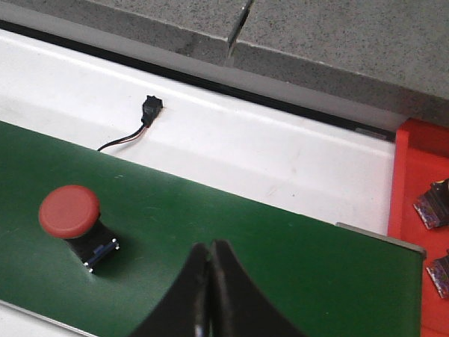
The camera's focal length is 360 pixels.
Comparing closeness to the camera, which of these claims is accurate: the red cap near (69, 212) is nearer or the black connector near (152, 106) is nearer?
the red cap is nearer
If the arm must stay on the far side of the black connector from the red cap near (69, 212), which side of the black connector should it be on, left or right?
right
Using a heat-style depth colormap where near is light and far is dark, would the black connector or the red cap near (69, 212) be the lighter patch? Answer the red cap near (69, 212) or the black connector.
the red cap
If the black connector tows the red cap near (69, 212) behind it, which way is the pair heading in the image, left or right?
right
